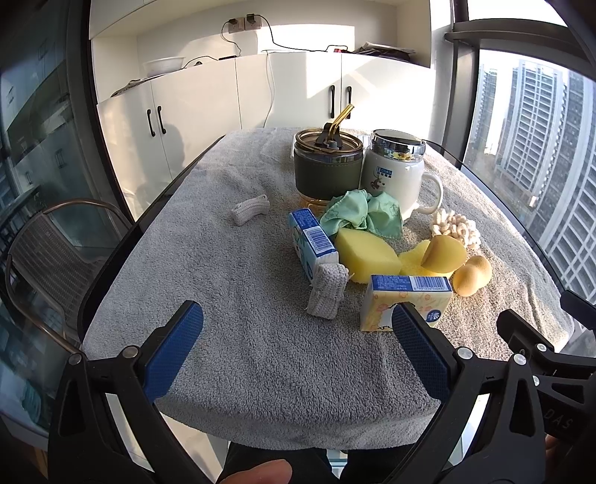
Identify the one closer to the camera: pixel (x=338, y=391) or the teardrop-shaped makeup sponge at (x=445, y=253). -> Pixel (x=338, y=391).
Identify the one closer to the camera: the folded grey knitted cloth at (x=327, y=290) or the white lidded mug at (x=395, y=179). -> The folded grey knitted cloth.
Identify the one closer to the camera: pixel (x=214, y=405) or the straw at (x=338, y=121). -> Pixel (x=214, y=405).
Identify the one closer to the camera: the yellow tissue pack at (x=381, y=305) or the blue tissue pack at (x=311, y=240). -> The yellow tissue pack.
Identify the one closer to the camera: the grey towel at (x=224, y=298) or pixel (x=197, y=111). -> The grey towel at (x=224, y=298).
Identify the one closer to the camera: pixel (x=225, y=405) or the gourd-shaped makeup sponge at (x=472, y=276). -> Pixel (x=225, y=405).
